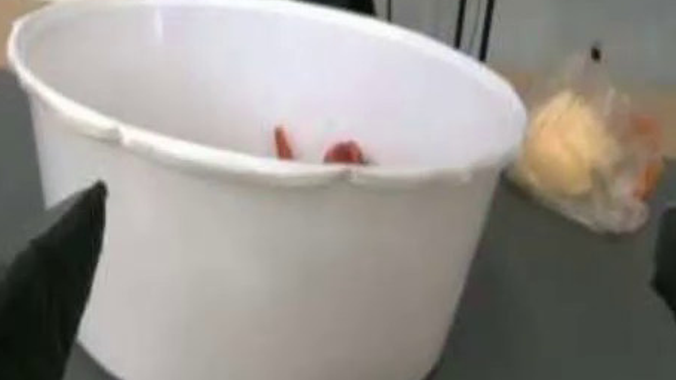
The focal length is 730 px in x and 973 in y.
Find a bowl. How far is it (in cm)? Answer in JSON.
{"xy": [263, 198], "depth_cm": 24.7}
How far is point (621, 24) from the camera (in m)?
3.101
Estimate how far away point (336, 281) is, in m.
0.269
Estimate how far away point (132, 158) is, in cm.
24.7
